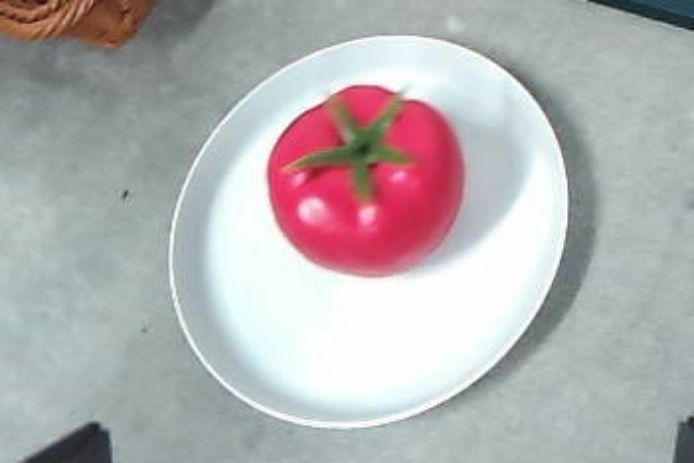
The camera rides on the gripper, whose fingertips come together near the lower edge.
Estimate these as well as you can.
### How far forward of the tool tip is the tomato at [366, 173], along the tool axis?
9.2 inches from the fingertips.

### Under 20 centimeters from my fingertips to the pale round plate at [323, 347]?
No

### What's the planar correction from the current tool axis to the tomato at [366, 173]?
Go 0.4 inches left and 1.3 inches down.

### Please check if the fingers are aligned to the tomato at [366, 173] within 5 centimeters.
Yes

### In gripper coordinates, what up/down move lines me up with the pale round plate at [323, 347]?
It's 4.5 inches down in the gripper's frame.

